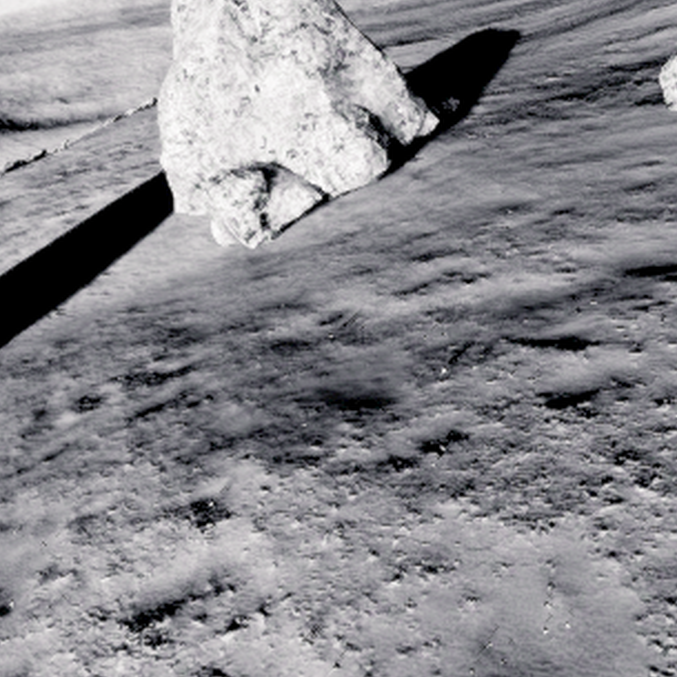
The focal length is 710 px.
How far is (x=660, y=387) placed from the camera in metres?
6.56

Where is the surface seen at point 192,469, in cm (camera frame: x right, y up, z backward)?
(-153, -136, -802)

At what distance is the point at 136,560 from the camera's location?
7.07 m

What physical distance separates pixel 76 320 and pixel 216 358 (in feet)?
22.1

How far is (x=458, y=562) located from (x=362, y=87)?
43.7 ft

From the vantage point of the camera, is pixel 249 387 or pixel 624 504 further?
pixel 249 387

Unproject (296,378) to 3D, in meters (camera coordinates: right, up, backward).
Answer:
(-0.49, -0.46, -9.16)

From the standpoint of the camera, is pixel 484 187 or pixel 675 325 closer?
pixel 675 325

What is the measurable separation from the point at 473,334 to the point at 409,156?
10.2 m

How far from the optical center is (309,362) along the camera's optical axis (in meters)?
9.49

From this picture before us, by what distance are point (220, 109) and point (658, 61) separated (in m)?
12.5

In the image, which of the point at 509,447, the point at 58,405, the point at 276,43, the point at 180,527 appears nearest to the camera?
the point at 509,447

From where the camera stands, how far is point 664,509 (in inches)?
211

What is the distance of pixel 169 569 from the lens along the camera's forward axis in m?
6.75

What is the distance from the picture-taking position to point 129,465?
8.85 metres

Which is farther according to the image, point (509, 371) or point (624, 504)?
point (509, 371)

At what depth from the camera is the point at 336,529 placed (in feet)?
20.7

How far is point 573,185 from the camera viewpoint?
1193 cm

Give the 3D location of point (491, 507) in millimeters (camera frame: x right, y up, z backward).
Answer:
(1289, -1367, -5948)

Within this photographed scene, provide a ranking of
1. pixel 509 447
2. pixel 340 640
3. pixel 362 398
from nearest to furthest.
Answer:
pixel 340 640, pixel 509 447, pixel 362 398

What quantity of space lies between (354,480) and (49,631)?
2.92m

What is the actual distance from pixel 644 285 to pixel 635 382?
2.05 m

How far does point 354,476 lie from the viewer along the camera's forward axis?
269 inches
